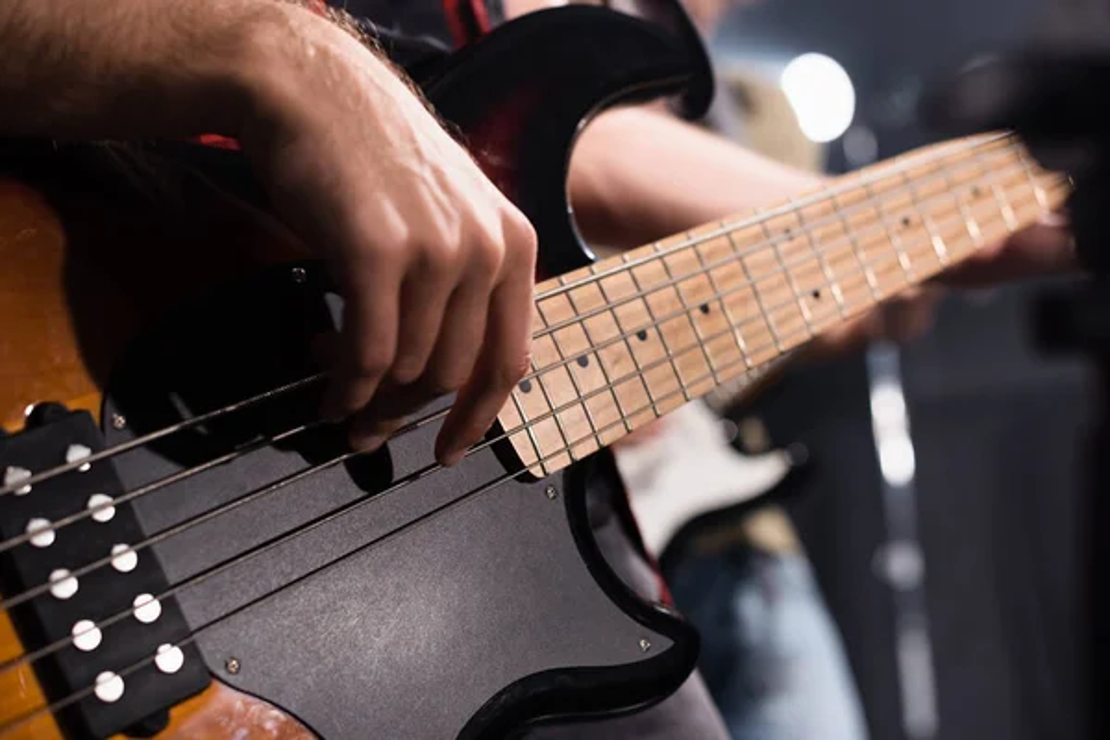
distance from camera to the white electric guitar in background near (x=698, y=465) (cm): 212
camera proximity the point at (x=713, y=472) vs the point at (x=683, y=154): point at (x=683, y=154)
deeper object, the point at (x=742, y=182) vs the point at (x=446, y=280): point at (x=742, y=182)
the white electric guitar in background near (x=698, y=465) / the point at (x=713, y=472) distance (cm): 2
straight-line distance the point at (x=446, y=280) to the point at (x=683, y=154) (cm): 73
